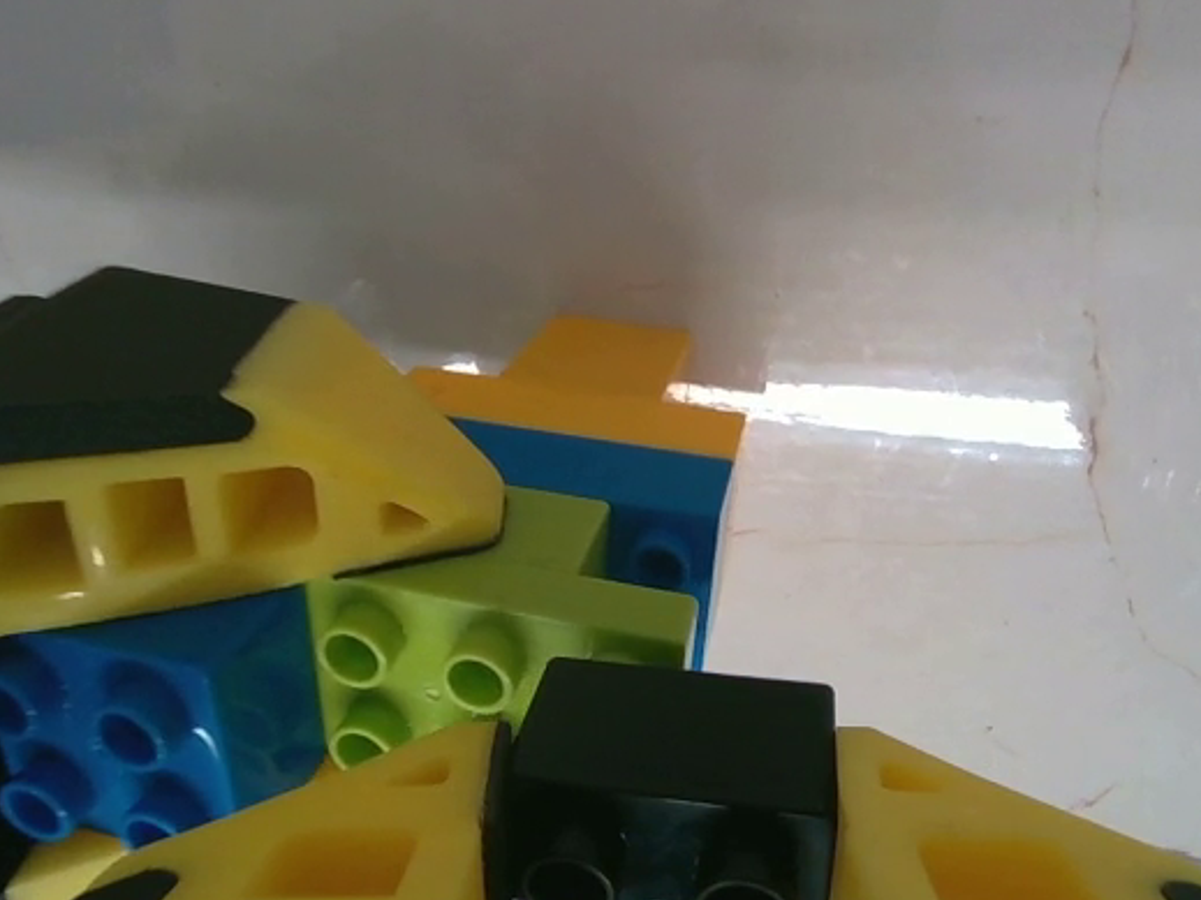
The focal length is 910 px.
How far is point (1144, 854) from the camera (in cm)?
6.7
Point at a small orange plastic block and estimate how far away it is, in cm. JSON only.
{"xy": [593, 378], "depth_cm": 17.7}
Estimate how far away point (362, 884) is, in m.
0.063
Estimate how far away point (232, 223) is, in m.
0.209
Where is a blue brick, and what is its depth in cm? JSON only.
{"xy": [144, 727], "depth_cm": 9.6}
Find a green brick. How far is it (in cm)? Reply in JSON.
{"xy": [429, 646], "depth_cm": 10.9}
